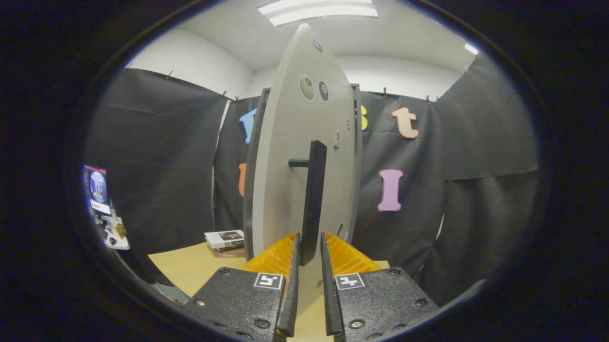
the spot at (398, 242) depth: 27.3 in
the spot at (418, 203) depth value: 26.5 in
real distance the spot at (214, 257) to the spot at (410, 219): 37.2 in
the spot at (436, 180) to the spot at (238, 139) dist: 48.1 in
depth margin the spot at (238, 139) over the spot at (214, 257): 20.8 in
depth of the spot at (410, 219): 26.9 in
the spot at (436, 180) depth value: 24.8 in
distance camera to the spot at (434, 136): 25.1 in
